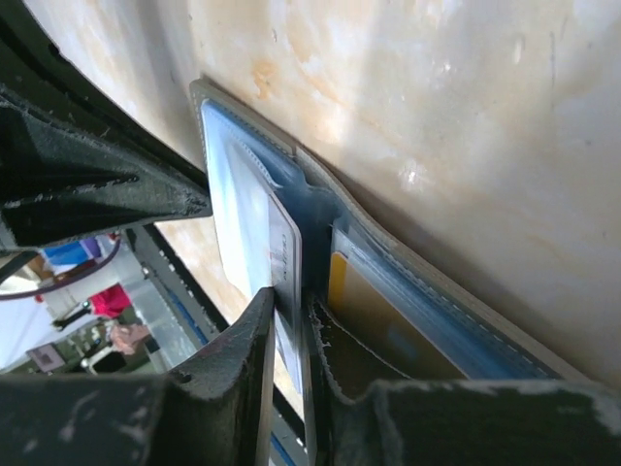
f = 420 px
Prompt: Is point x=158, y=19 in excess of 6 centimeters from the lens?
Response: yes

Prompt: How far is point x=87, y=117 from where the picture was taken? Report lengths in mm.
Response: Approximately 148 millimeters.

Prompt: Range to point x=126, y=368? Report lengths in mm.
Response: It's 3315 millimeters away.

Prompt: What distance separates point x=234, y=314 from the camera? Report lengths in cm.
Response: About 27.4 centimeters from the camera.

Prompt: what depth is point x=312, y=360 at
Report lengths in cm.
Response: About 8.7 centimeters.

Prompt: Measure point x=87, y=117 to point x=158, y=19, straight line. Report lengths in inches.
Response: 1.9 inches or so.

